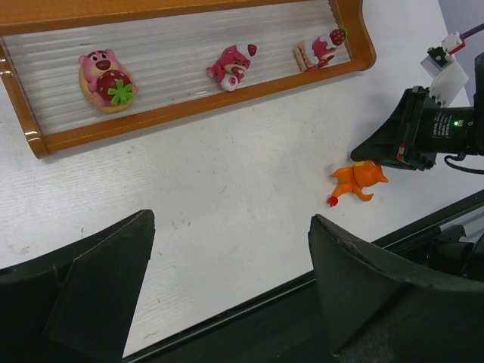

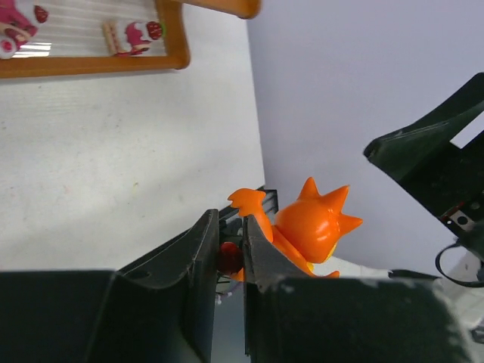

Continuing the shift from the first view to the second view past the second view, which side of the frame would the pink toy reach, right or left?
left
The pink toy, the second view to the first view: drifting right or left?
right
